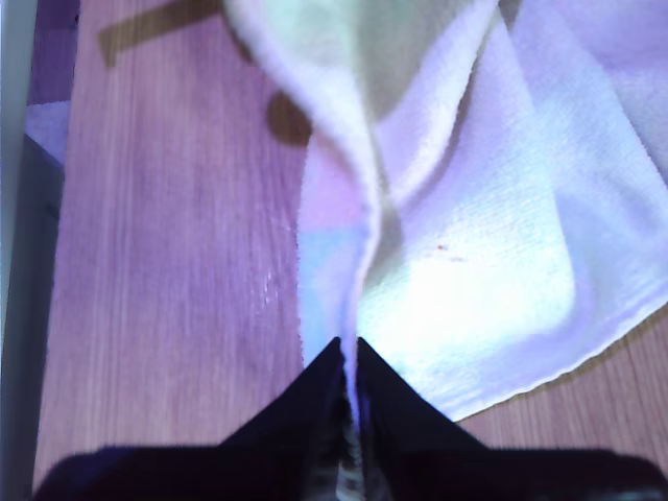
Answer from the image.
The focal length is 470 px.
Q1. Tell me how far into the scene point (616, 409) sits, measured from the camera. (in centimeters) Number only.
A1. 15.4

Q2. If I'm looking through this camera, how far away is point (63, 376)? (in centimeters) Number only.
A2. 17.0

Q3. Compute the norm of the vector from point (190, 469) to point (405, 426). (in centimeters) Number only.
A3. 4.2

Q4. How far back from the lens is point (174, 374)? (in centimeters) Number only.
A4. 16.7

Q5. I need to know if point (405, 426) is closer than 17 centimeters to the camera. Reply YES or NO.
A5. YES

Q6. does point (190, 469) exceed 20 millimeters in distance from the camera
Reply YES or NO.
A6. YES

